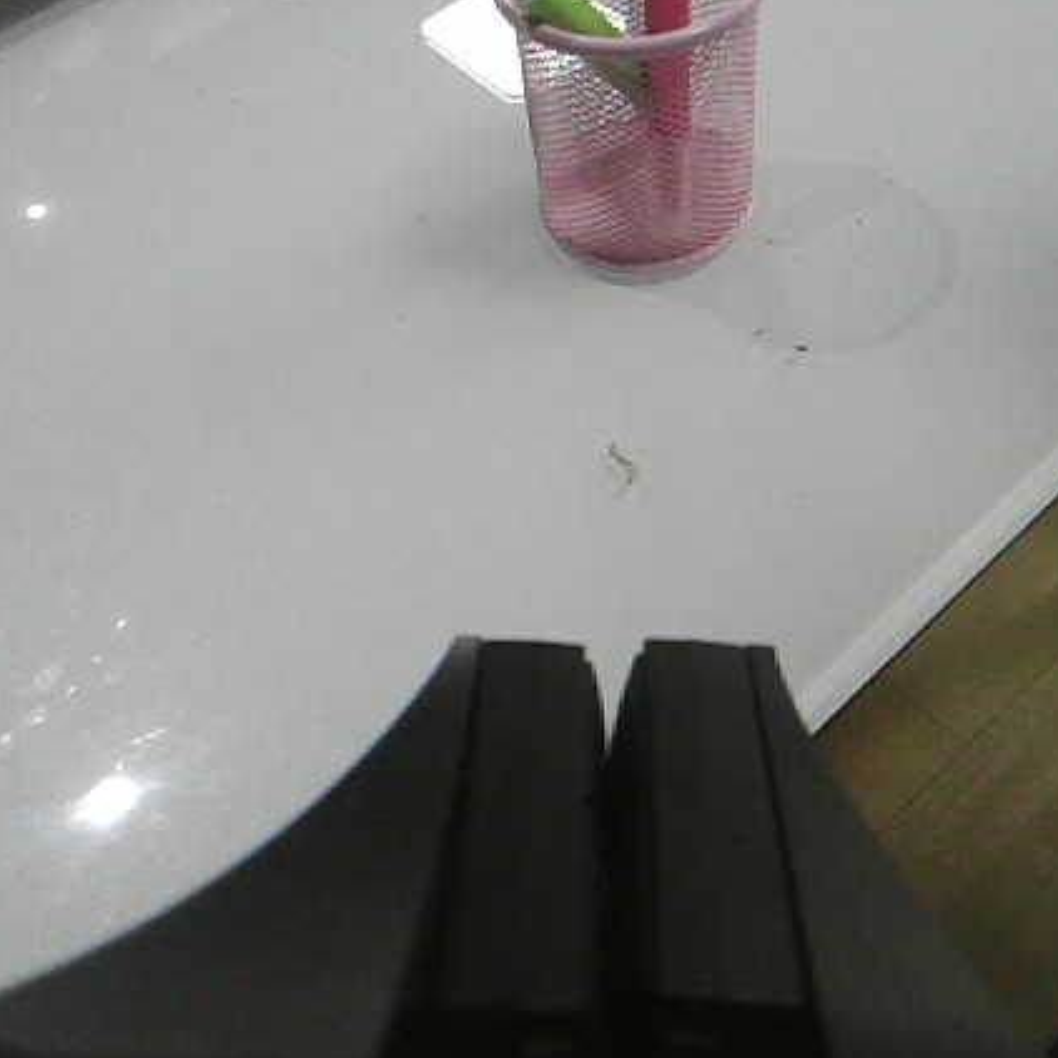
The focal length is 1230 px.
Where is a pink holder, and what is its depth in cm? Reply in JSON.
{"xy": [643, 119], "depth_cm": 39.2}
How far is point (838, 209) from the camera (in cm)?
45.4
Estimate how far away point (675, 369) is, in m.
0.416
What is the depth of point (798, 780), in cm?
9.3
